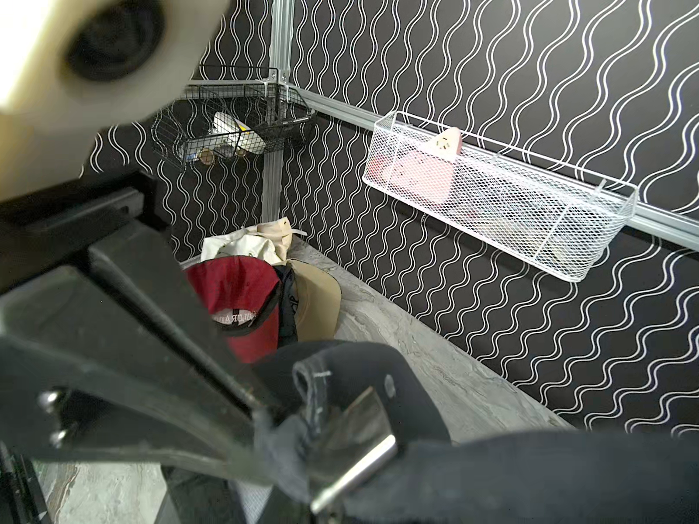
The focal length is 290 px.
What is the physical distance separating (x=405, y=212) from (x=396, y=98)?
24.0cm

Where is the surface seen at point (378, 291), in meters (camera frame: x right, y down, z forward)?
(0.077, 0.078, 0.867)

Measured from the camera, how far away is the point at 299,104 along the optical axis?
2.509 feet

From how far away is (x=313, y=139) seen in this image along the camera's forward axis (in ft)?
2.71

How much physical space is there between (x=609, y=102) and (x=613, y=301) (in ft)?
1.01

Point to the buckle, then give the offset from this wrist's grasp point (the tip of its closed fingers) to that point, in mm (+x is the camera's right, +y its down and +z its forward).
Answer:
[361, 436], offset (11, -13, -29)

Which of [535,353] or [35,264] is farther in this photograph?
[535,353]

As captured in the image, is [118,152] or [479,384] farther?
[479,384]

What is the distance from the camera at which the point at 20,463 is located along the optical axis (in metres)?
0.37

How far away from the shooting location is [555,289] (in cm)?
60.4

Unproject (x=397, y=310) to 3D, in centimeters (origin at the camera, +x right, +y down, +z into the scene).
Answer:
(12.1, 11.8, 79.0)

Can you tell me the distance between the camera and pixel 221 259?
573 millimetres

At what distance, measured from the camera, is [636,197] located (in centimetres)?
46.2

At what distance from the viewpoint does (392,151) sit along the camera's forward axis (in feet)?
1.80

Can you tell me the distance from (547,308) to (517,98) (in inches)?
14.76

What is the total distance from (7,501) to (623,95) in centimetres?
99.3

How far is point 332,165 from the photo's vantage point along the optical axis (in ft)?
2.69

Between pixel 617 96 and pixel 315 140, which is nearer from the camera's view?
pixel 617 96
